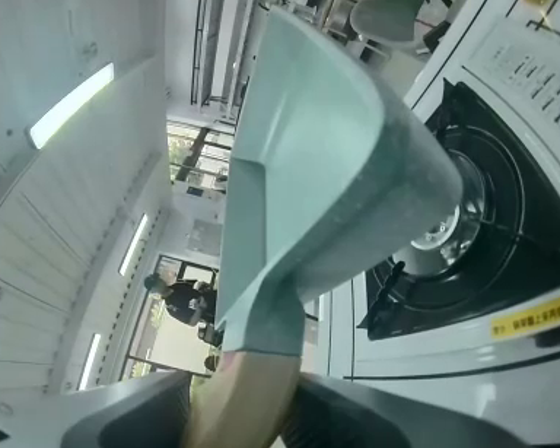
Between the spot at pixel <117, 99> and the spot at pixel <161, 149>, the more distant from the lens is the spot at pixel <161, 149>.
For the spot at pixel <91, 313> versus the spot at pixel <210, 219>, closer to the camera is the spot at pixel <91, 313>.
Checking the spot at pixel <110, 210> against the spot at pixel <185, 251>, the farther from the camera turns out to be the spot at pixel <185, 251>.
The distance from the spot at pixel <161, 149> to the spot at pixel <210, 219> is 1.96 m.
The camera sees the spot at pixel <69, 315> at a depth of 1.87 m.
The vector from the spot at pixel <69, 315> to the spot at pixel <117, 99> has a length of 2.91 m.
